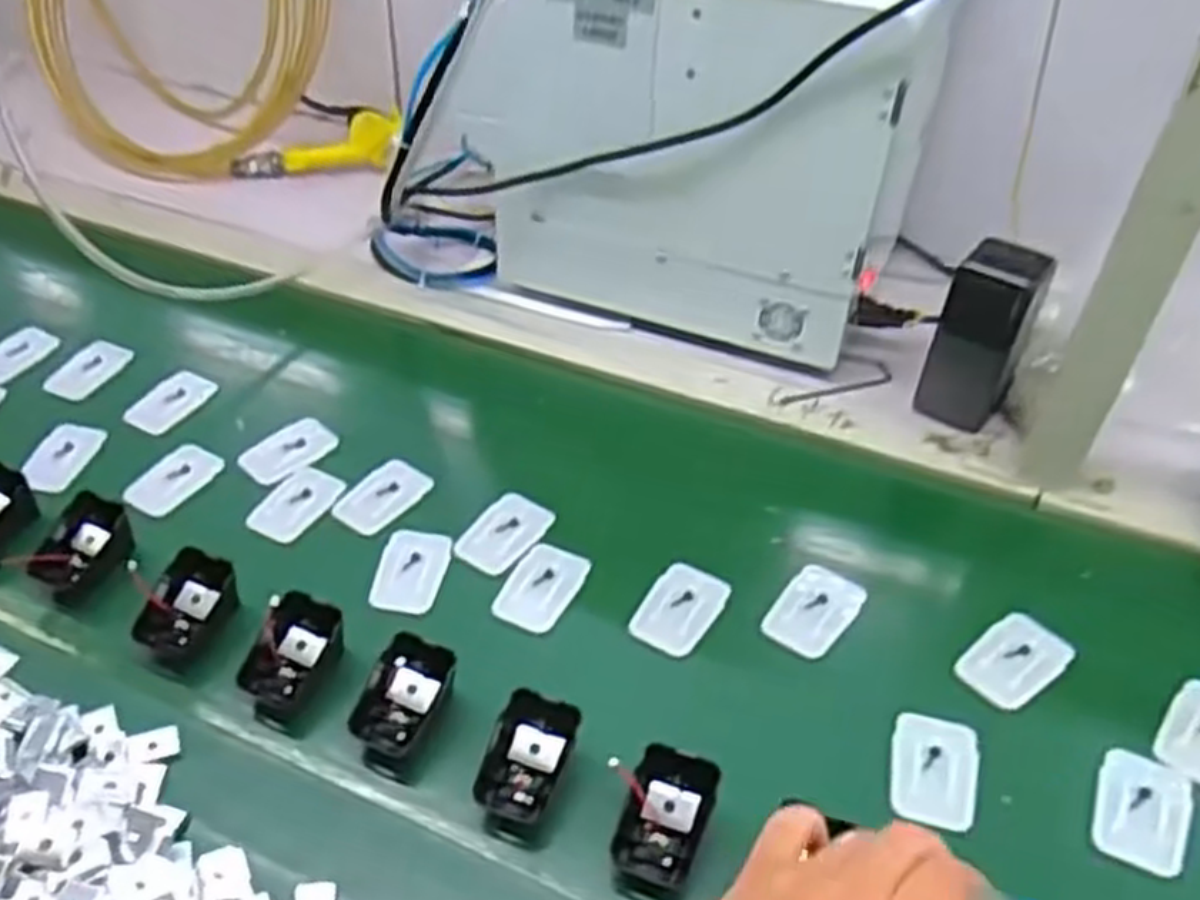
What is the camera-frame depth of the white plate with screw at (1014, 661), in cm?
63.5
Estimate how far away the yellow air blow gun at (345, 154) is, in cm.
104.5
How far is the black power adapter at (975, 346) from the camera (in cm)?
74.6
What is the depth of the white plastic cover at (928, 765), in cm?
58.7
